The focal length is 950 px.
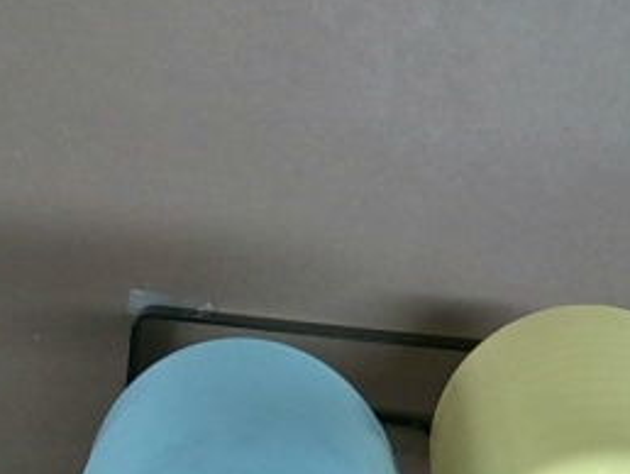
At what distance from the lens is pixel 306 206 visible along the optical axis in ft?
1.004

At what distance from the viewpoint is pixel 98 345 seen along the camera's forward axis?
1.003ft

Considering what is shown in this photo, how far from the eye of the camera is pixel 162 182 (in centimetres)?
30.1

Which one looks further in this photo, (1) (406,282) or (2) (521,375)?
(1) (406,282)

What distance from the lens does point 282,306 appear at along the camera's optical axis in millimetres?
309

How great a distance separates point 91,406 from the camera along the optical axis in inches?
12.12

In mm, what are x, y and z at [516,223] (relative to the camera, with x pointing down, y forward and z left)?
(-4, 312, -66)

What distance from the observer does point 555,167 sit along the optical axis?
1.019 ft

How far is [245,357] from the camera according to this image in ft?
0.619

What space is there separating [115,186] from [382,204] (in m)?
0.085

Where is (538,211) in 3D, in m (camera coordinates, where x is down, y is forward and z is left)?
(-0.008, 0.312, -0.073)

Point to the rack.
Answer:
[311,333]

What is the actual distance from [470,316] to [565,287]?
0.033 meters

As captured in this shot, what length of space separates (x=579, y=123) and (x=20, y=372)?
199 millimetres

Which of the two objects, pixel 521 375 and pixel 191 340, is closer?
pixel 521 375

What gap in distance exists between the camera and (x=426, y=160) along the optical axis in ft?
1.007

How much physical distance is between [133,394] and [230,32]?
5.75 inches

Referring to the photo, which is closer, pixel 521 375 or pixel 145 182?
pixel 521 375
